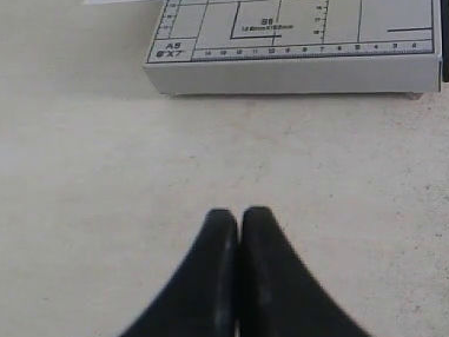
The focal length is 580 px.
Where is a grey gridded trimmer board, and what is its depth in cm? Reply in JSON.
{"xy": [363, 37], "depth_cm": 33.1}
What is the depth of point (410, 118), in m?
0.34
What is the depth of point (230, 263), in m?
0.09
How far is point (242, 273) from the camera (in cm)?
9.8
